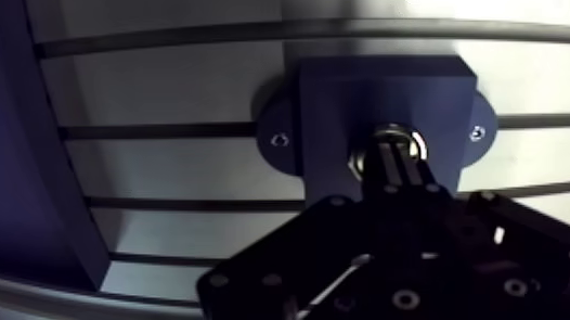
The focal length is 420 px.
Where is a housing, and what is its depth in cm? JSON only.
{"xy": [332, 102], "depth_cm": 17.1}
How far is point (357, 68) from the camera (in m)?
0.173
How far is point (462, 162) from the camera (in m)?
0.187
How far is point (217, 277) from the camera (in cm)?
9.5
